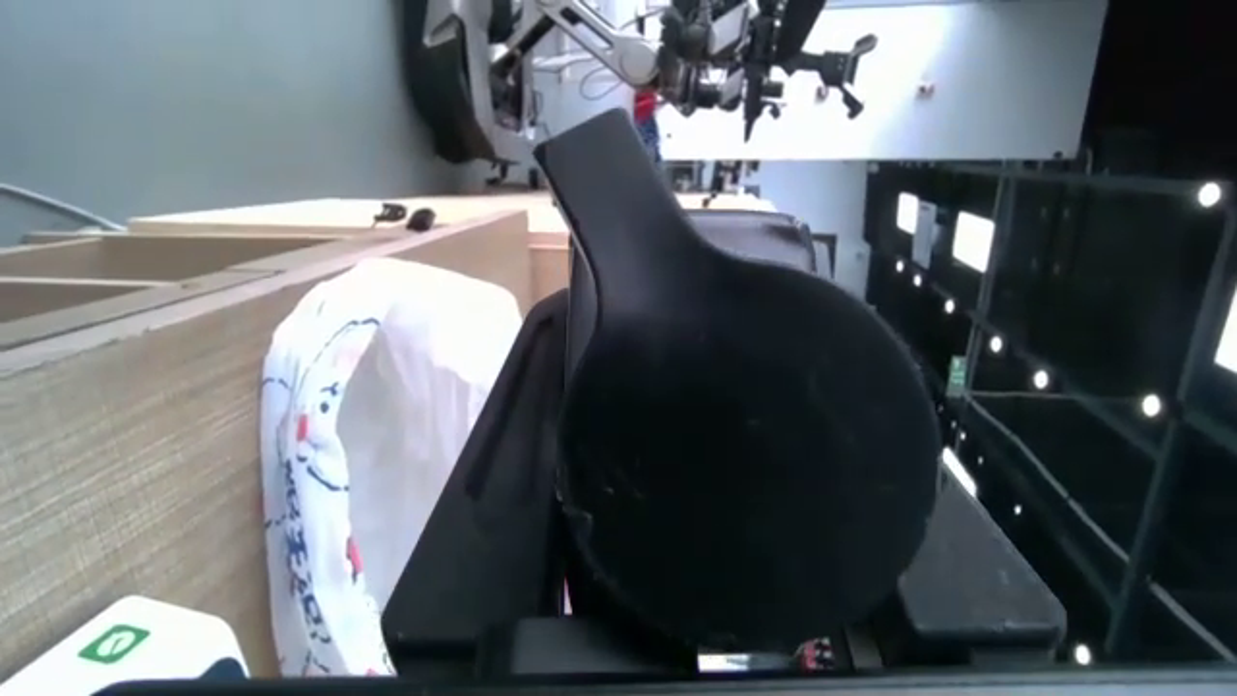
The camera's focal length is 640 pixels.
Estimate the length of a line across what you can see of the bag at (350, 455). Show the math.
True size ≈ 23.3 cm
Endpoints: (278, 654), (420, 265)
Size in the image = sqrt((420 - 278)^2 + (654 - 265)^2) = 414 px
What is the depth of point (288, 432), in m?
0.320
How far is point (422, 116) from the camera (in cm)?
184.7
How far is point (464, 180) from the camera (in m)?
2.194
